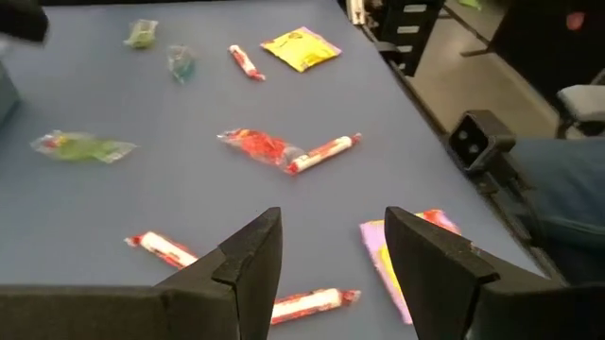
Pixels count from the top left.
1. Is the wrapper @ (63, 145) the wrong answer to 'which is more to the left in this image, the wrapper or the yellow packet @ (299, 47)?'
No.
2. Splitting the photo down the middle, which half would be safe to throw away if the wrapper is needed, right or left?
Right.
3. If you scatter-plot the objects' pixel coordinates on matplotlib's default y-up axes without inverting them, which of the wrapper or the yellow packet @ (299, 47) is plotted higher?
The wrapper.
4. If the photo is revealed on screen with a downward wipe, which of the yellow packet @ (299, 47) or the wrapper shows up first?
The yellow packet.
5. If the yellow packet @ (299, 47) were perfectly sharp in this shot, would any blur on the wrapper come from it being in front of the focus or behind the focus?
In front of the focus.
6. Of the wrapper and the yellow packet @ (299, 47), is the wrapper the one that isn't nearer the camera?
No.
